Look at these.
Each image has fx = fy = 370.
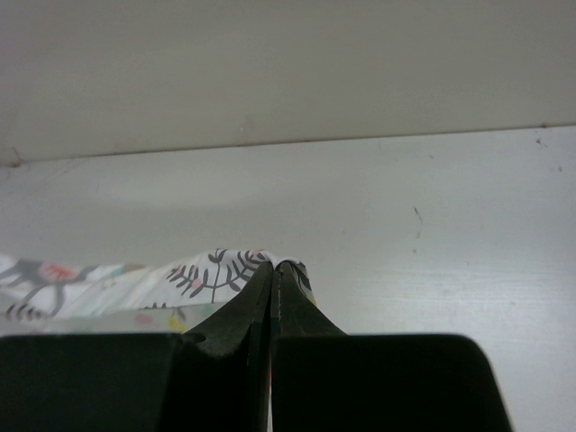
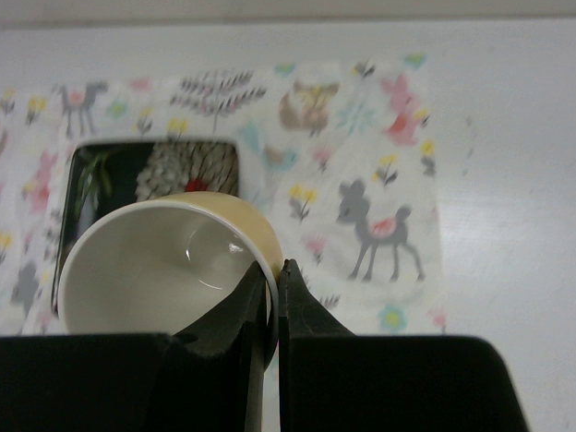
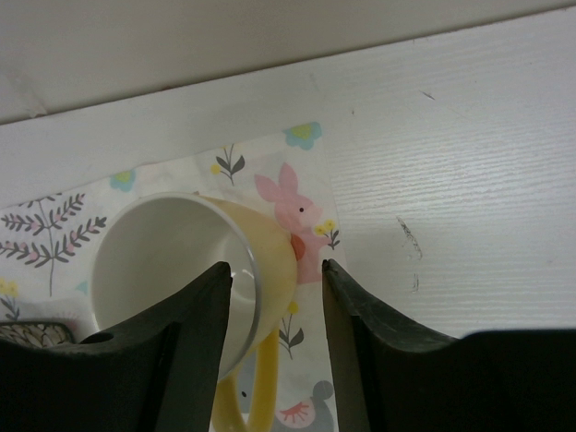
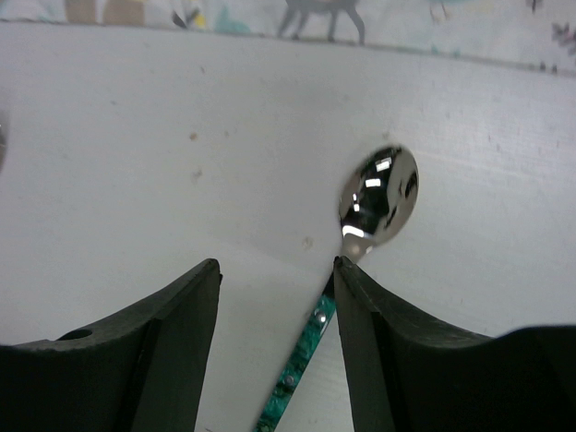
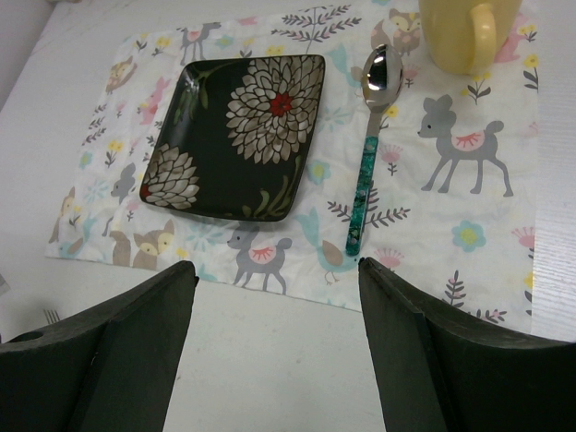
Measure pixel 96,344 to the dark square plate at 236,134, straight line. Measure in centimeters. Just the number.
36.0
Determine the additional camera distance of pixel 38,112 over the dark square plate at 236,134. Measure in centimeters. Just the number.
18.1
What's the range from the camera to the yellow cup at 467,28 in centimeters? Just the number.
28.0
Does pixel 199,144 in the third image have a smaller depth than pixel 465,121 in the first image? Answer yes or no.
Yes
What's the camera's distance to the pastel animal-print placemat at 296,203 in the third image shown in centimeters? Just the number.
23.5
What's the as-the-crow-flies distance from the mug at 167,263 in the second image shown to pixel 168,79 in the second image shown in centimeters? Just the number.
31.4
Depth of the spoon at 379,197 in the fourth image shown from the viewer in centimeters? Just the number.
20.2
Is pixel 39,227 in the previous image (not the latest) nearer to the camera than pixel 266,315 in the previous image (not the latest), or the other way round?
pixel 266,315 in the previous image (not the latest)
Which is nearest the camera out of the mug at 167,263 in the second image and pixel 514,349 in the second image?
mug at 167,263 in the second image
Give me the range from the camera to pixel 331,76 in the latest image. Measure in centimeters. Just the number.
39.6
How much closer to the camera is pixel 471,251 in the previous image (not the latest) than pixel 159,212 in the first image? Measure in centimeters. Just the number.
36.5
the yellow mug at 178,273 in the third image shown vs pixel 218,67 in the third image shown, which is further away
pixel 218,67 in the third image shown
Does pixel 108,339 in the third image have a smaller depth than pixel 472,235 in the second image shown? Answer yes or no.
Yes
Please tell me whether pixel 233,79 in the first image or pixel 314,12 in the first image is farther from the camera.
pixel 233,79 in the first image
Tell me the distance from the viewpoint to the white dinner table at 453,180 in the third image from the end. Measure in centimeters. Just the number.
21.3
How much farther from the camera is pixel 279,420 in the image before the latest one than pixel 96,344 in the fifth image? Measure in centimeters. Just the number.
15.8
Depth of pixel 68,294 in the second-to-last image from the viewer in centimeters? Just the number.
27.0
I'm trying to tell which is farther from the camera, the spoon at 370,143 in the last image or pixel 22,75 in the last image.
pixel 22,75 in the last image
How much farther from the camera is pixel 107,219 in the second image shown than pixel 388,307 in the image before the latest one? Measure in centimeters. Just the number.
3.8
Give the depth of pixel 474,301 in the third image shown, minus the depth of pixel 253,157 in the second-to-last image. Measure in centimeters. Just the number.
-3.3
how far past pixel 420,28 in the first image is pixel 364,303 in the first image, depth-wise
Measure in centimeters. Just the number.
8.7
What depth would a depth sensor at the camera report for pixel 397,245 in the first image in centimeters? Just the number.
45.5
